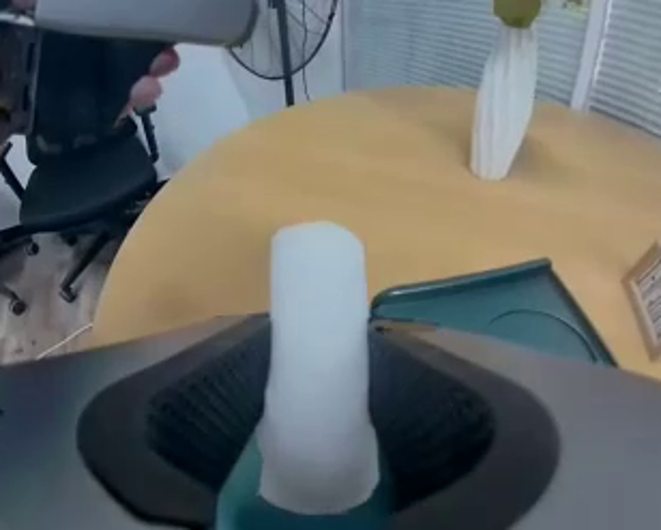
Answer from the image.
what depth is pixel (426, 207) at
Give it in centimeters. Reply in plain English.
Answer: I'd estimate 39.6 cm.
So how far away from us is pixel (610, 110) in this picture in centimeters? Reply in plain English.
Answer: Maybe 55.9 cm.
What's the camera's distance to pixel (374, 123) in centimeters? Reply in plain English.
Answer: Depth: 56.5 cm.
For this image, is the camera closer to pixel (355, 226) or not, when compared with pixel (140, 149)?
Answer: yes
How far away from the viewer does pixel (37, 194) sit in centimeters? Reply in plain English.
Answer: Depth: 96.4 cm.
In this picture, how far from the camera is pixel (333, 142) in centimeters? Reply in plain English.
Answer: The camera is 51.5 cm from pixel (333, 142).
